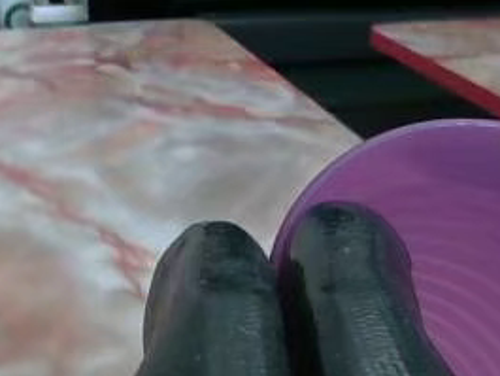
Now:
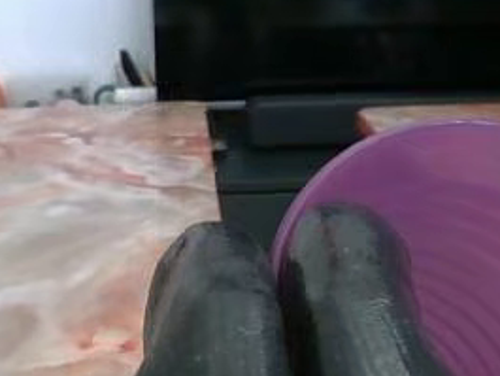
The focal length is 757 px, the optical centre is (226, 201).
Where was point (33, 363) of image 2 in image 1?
hidden
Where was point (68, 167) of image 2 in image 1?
[138, 101]
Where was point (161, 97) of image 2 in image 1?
[94, 17]
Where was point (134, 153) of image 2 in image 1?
[198, 82]
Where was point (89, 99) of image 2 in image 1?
out of view
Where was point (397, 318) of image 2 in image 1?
on the gripper
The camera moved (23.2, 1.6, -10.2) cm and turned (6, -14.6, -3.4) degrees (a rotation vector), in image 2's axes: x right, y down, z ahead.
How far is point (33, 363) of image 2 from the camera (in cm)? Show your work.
Same point in image 1: hidden, so can't triangulate
Depth by eye ≈ 38.8 cm
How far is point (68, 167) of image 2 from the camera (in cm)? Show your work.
Same point in image 1: (138, 101)
Lens distortion: small
Without the rotation = (138, 101) rotated by (-6, 14.6, 3.4) degrees = (336, 182)
Shift in x = 336 - 68 = 268 px
Pixels from centre = 336 - 226 = 110 px
Depth = (focal length * move right - pixels from centre * move ahead) / shift = (757 * 23.2 - 110 * (-10.2)) / 268 = (17562.4 - (-1122)) / 268 = 18684.4 / 268 = 69.7 cm
